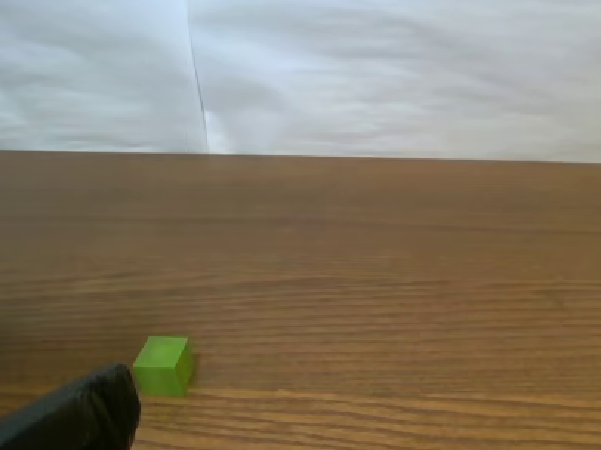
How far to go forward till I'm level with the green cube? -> approx. 0.153m
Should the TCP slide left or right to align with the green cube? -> left
